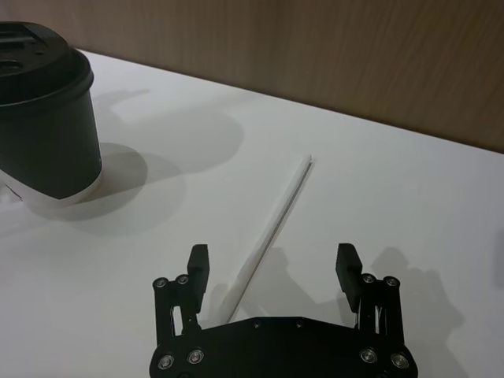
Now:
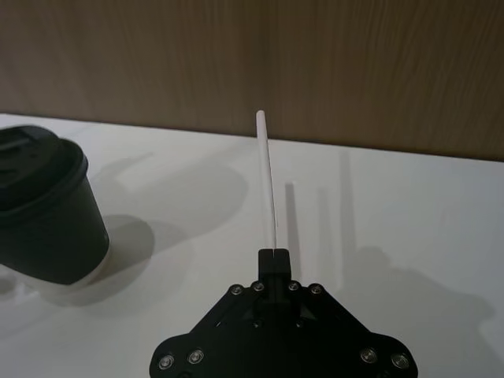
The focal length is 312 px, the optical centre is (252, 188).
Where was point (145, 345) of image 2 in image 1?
[132, 263]
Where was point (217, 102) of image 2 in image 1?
[224, 48]
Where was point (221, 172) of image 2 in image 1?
[219, 118]
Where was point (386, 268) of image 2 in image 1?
[367, 225]
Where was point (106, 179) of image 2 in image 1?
[100, 108]
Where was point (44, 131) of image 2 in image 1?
[52, 33]
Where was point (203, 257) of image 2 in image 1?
[195, 193]
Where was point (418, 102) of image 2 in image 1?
[420, 79]
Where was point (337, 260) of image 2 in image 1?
[323, 212]
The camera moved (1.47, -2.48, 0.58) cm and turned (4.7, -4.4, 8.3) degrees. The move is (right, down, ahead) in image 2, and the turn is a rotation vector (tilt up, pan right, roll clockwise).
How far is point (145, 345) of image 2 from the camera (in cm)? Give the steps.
In image 1: (132, 263)
Lens distortion: small
With the camera's turn undone = (132, 263) rotated by (-4.7, 4.4, -8.3) degrees = (170, 303)
Parallax in y = 303 - 345 = -42 px
Pixels from centre = 303 - 188 = 115 px
Depth = (focal length * move down - pixels from centre * move ahead) / parallax = (312 * (-2.48) - 115 * 0.58) / (-42) = (-773.76 - 66.7) / (-42) = -840.46 / (-42) = 20.0 cm
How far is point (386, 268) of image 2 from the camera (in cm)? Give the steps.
In image 1: (367, 225)
Lens distortion: small
With the camera's turn undone = (367, 225) rotated by (-4.7, 4.4, -8.3) degrees = (403, 233)
Parallax in y = 233 - 268 = -35 px
Pixels from centre = 233 - 188 = 45 px
Depth = (focal length * move down - pixels from centre * move ahead) / parallax = (312 * (-2.48) - 45 * 0.58) / (-35) = (-773.76 - 26.1) / (-35) = -799.86 / (-35) = 22.9 cm
